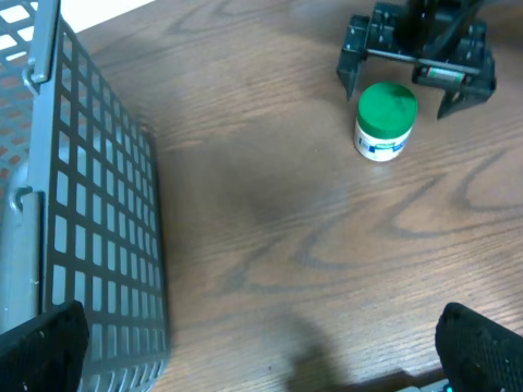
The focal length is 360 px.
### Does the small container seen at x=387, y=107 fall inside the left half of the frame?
no

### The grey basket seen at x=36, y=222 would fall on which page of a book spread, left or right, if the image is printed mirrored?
right

